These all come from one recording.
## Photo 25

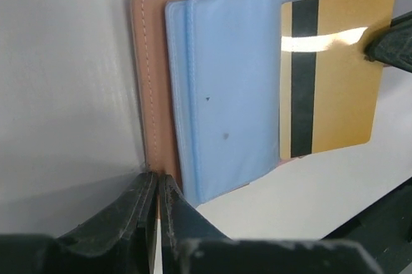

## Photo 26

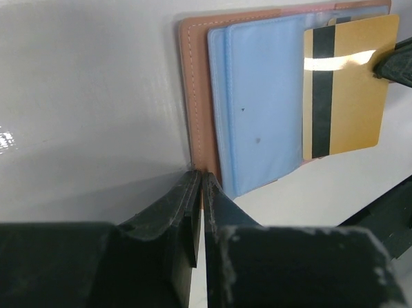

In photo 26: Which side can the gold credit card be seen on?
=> Right
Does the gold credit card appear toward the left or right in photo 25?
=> Right
